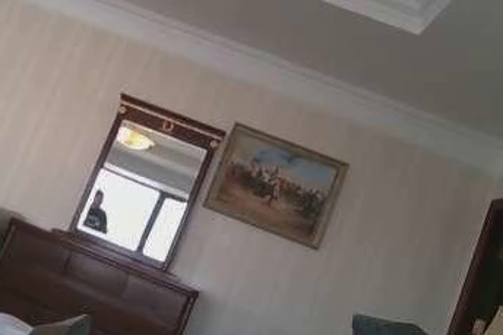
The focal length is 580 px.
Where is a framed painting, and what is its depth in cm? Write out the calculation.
Position in the image: (278, 186)
Opposite edges: (219, 165), (332, 206)
Apparent size = √((332 − 219)² + (206 − 165)²) = 120 px
True size ≈ 78.5 cm
Depth = focal length × true size / apparent size = 580 × 78.5 / 120 = 379.4 cm
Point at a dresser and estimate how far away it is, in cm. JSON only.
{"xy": [50, 275], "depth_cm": 328.9}
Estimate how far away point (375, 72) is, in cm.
350.9
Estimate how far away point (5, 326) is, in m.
1.665
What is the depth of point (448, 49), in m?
2.941
